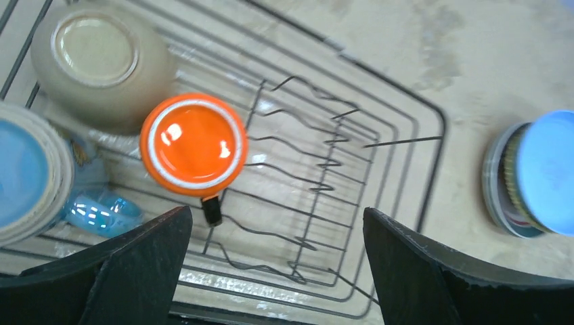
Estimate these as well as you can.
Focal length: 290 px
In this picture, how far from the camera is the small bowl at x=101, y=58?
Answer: 22.4 centimeters.
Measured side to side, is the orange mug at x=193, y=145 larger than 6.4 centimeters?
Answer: Yes.
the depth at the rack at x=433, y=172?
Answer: 45.7 centimeters.
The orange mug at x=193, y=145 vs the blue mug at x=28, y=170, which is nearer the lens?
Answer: The blue mug.
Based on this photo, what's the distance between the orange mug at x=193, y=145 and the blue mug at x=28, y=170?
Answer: 10.0 centimeters.
